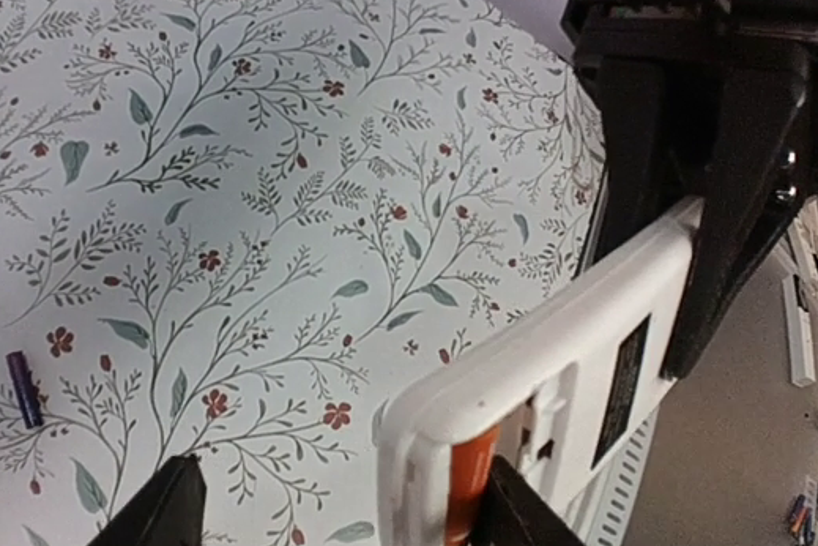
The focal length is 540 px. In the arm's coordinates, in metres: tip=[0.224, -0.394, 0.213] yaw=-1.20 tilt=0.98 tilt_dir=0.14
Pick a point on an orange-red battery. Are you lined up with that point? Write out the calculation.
Orange-red battery: pixel (473, 485)
Where the gripper would land, going straight down: (335, 487)
Offset right in the image ~ 0.014 m
Offset up in the image ~ 0.000 m
Image right, in the arm's axes = (cos(yaw), sin(yaw)) = (cos(-1.20), sin(-1.20)) = (0.362, -0.932)
Image up, in the arm's axes = (-sin(yaw), cos(yaw)) = (0.932, 0.362)
Move = offset right * image right + offset up * image up = 0.014 * (0.362, -0.932) + 0.000 * (0.932, 0.362) = (0.005, -0.013) m
New position = tip + move = (0.224, -0.394) + (0.005, -0.013) = (0.229, -0.407) m
Distance to move = sqrt(0.005**2 + (-0.013)**2) = 0.014 m
Lined up (within 0.02 m)? 0.014 < 0.02, so yes
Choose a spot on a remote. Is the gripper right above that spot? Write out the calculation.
Remote: pixel (576, 374)
Where the gripper would land, going straight down: (335, 487)
Offset right in the image ~ 0.033 m
Offset up in the image ~ 0.017 m
Image right, in the arm's axes = (cos(yaw), sin(yaw)) = (cos(-1.20), sin(-1.20)) = (0.362, -0.932)
Image up, in the arm's axes = (-sin(yaw), cos(yaw)) = (0.932, 0.362)
Move = offset right * image right + offset up * image up = 0.033 * (0.362, -0.932) + 0.017 * (0.932, 0.362) = (0.028, -0.025) m
New position = tip + move = (0.224, -0.394) + (0.028, -0.025) = (0.252, -0.419) m
Distance to move = sqrt(0.028**2 + (-0.025)**2) = 0.038 m
Lined up (within 0.02 m)? 0.038 >= 0.02, so no
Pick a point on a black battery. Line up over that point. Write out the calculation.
Black battery: pixel (24, 388)
Where the gripper would land, going straight down: (335, 487)
Offset right in the image ~ -0.108 m
Offset up in the image ~ 0.036 m
Image right, in the arm's axes = (cos(yaw), sin(yaw)) = (cos(-1.20), sin(-1.20)) = (0.362, -0.932)
Image up, in the arm's axes = (-sin(yaw), cos(yaw)) = (0.932, 0.362)
Move = offset right * image right + offset up * image up = -0.108 * (0.362, -0.932) + 0.036 * (0.932, 0.362) = (-0.006, 0.114) m
New position = tip + move = (0.224, -0.394) + (-0.006, 0.114) = (0.218, -0.280) m
Distance to move = sqrt((-0.006)**2 + 0.114**2) = 0.114 m
Lined up already (within 0.02 m)? 0.114 >= 0.02, so no
